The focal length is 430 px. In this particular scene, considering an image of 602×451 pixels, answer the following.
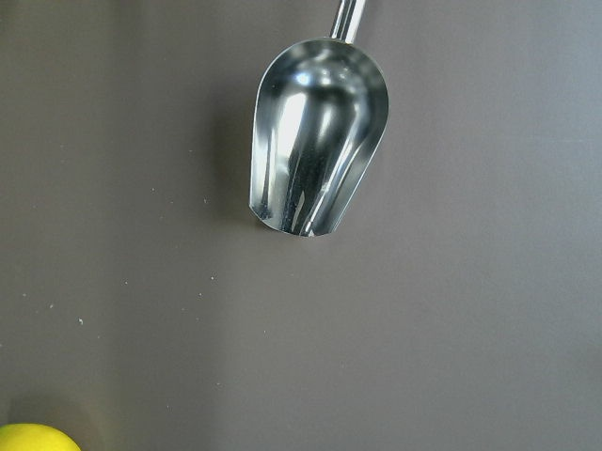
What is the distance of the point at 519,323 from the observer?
350mm

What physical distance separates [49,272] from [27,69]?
16.6cm

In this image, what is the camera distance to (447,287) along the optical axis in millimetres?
350

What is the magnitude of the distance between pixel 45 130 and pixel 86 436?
0.252 meters

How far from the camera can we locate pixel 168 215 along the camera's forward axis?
13.85 inches

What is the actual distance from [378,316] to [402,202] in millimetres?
94

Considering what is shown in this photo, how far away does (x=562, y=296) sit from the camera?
1.148 ft

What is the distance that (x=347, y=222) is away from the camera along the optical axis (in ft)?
1.150

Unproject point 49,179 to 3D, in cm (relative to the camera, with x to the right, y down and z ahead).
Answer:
(-20.5, -3.6, 35.2)

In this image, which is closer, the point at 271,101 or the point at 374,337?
the point at 271,101

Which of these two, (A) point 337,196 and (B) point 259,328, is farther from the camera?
(B) point 259,328

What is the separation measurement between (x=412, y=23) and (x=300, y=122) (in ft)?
0.409

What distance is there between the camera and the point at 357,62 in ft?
1.008

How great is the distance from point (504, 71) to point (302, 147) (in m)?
0.176

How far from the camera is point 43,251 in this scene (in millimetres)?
352

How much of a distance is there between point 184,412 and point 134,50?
296 millimetres

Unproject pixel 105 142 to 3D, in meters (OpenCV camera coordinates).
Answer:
(-0.159, -0.066, 0.352)

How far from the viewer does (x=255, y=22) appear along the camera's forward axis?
35.0 centimetres

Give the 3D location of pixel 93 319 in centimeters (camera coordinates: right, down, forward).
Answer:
(-16.9, 7.8, 35.2)

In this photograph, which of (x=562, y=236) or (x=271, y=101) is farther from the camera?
(x=562, y=236)

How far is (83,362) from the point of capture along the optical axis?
353 mm
